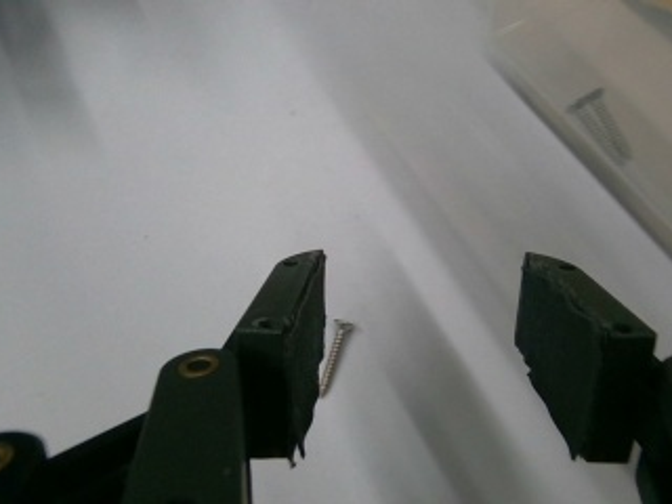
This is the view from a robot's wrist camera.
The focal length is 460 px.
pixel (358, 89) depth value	0.19 metres
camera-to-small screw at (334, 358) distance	0.15 metres
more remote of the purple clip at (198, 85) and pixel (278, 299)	not in view
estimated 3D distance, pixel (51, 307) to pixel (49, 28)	0.14 metres
